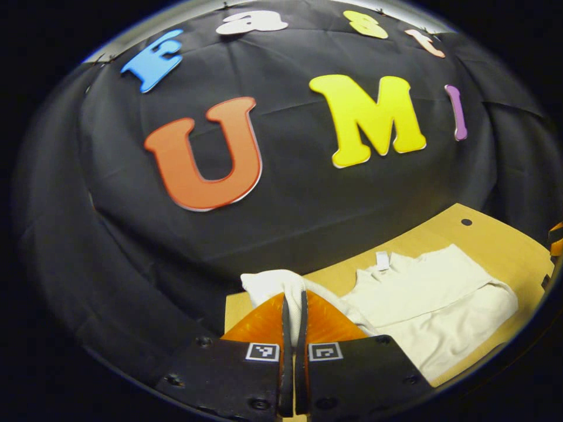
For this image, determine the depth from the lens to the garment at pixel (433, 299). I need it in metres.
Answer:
about 0.28 m
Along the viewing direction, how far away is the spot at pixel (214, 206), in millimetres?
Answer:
about 464 mm
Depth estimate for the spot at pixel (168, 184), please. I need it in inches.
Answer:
about 17 in
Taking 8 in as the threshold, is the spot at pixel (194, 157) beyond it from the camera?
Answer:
yes
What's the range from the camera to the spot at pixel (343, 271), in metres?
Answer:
about 0.53 m
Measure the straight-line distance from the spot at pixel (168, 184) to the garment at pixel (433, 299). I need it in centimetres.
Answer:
about 74 cm
